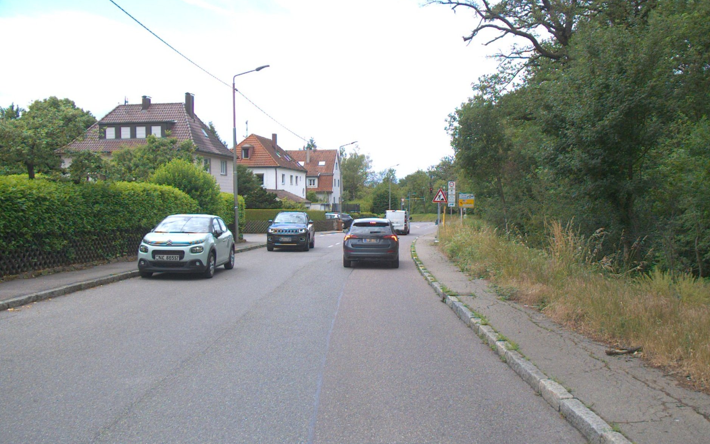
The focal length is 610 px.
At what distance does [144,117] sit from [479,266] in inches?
1836

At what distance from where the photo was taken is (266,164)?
7385cm

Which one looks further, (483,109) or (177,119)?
(177,119)

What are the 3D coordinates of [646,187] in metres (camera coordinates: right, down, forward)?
(7.25, -0.81, 15.11)

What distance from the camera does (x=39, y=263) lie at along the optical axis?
13630 millimetres

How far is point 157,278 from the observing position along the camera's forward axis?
1487 centimetres

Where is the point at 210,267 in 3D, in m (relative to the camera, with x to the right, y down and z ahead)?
(-3.45, 1.03, 14.69)

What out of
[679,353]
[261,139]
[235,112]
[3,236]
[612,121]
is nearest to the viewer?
[679,353]

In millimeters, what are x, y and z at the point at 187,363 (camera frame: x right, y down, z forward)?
(-1747, 1411, 6417)

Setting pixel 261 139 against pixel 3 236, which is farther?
pixel 261 139

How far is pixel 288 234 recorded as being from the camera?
84.7 ft

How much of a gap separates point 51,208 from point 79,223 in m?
1.41

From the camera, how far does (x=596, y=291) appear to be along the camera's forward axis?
8.56 meters

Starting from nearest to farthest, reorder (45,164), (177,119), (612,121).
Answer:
1. (612,121)
2. (45,164)
3. (177,119)

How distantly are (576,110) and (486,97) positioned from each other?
17135 millimetres

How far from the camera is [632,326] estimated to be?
23.2 ft

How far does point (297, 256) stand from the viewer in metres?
23.8

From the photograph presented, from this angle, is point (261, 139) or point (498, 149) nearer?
point (498, 149)

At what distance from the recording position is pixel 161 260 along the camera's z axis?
14.2 metres

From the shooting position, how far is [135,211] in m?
18.7

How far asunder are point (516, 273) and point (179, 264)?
7.50m

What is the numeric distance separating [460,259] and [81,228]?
34.7ft

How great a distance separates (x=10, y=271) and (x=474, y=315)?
9860 mm
